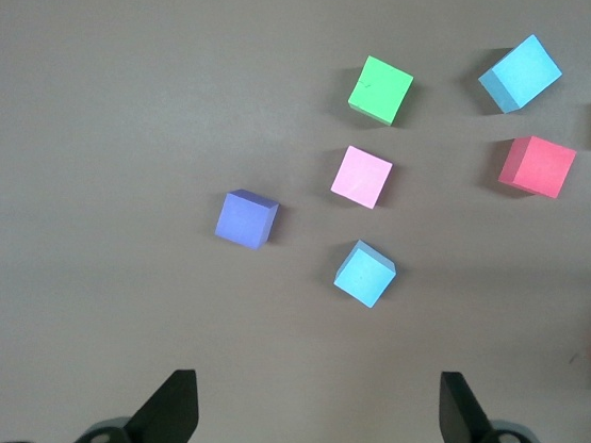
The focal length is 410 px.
How far off is the pink cube at [538, 163] from the green cube at [381, 86] in m? Answer: About 0.215 m.
What does the pink cube at [538, 163] measure across in m? Answer: Probably around 0.075 m.
Is the breadth of the green cube at [381, 86] smaller than 0.1 m? (yes/no) Answer: Yes
